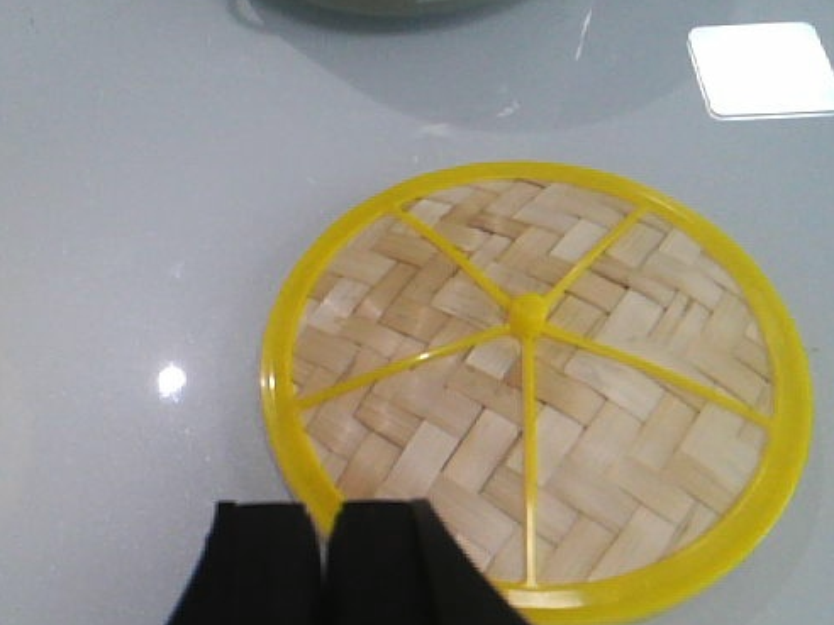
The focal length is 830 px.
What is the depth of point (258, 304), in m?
0.395
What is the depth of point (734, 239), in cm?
39.1
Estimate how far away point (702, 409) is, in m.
0.316
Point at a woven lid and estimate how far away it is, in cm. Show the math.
Pixel: (536, 349)
Opposite edges: (294, 273), (789, 494)
Span in pixels = √((789 - 294)² + (494 - 273)²) = 542 px
True span ≈ 21.3 cm
Distance from the camera = focal length · true span / span in pixels = 830 · 21.3 / 542 = 32.6 cm
